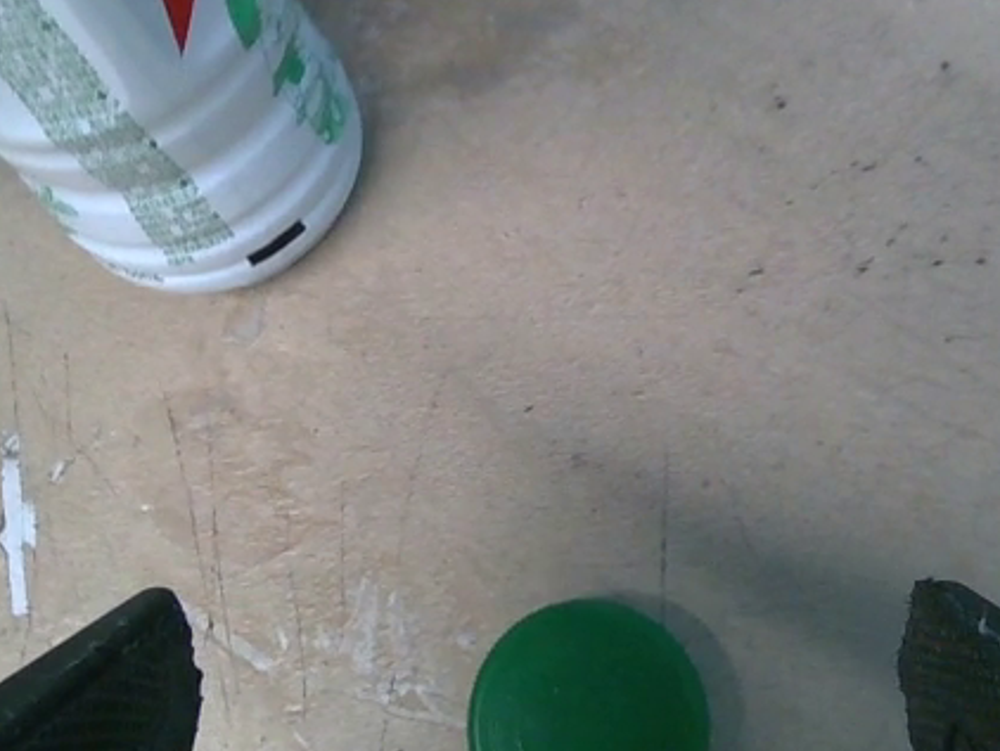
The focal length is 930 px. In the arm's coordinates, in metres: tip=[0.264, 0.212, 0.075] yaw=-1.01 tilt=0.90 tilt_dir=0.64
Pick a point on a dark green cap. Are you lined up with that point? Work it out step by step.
Dark green cap: at (588, 728)
Going straight down, the gripper lands at: (591, 670)
Offset right in the image ≈ 0.000 m
Offset up in the image ≈ -0.009 m
Image right, in the arm's axes = (cos(yaw), sin(yaw)) = (cos(-1.01), sin(-1.01)) = (0.532, -0.847)
Image up, in the arm's axes = (-sin(yaw), cos(yaw)) = (0.847, 0.532)
Move = offset right × image right + offset up × image up = 0.000 × (0.532, -0.847) + (-0.009) × (0.847, 0.532) = (-0.008, -0.005) m
New position = tip + move = (0.264, 0.212) + (-0.008, -0.005) = (0.256, 0.207) m
Distance to move = √((-0.008)² + (-0.005)²) = 0.009 m
Lined up (within 0.02 m)? 0.009 < 0.02, so yes
